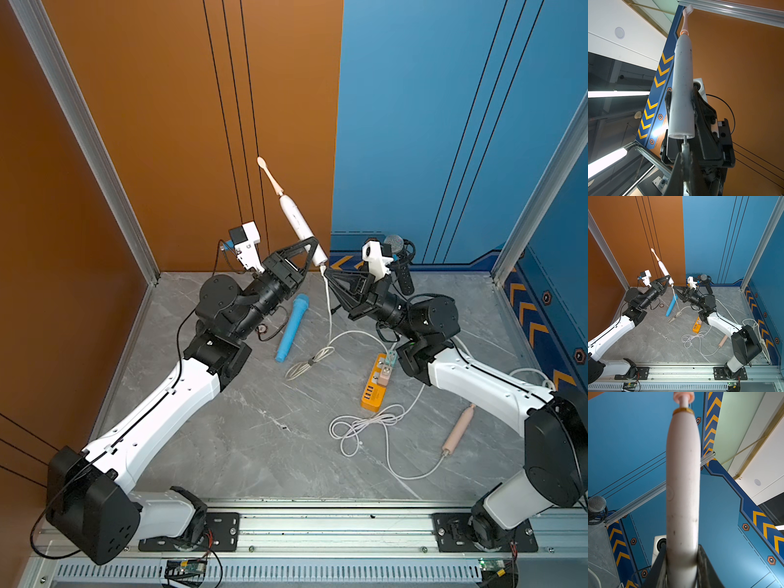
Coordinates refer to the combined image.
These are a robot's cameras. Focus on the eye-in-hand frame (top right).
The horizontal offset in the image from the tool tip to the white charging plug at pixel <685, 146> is 2 mm to the left.
